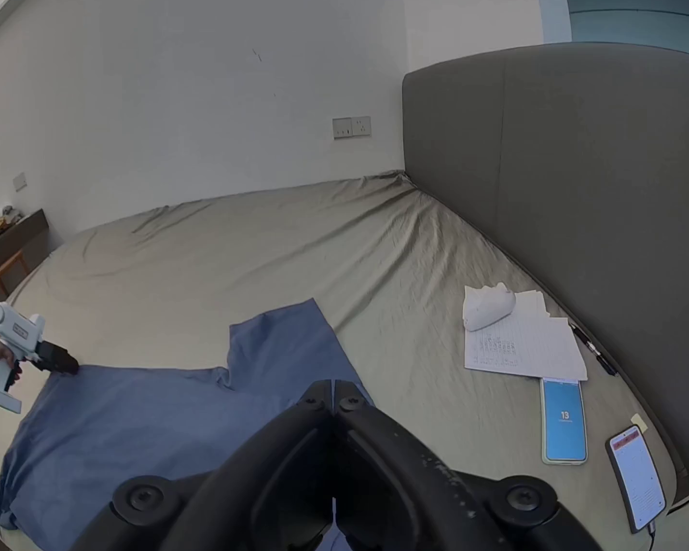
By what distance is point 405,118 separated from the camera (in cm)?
108.2

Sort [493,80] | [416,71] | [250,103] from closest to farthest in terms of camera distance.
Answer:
[493,80]
[416,71]
[250,103]

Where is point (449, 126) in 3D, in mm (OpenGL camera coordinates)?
(333, 462, -732)

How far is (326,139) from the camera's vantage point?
1166mm

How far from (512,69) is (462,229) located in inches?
18.32

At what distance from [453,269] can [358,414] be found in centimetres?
56.8

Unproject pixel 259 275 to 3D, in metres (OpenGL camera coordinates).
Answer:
(-0.200, 0.000, -0.625)

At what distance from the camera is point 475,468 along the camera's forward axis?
0.251 meters

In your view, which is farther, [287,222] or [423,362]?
[287,222]

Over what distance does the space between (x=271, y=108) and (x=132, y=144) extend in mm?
745

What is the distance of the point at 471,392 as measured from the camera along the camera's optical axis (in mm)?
340

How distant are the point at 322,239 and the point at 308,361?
0.425 meters

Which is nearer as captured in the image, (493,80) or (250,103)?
(493,80)

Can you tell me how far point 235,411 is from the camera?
33.2 cm

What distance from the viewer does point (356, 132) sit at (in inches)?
45.92

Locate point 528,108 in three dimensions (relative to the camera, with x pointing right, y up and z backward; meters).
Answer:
(0.373, 0.330, -0.399)

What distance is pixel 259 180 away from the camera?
1226 millimetres

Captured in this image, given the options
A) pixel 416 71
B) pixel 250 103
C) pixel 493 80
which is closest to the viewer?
pixel 493 80

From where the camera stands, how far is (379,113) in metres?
1.125

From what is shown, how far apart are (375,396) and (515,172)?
1.764 feet

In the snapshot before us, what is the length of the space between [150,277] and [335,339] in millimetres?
584

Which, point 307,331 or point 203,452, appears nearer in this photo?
point 203,452

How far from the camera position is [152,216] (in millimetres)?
1096
